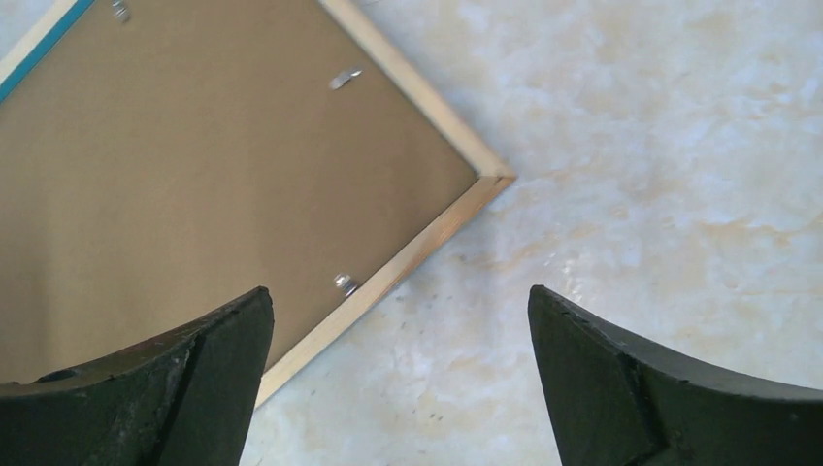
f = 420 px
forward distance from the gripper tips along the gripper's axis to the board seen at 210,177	16 centimetres
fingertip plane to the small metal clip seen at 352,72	20 centimetres
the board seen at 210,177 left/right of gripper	Left
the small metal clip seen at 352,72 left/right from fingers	Left by 4 centimetres
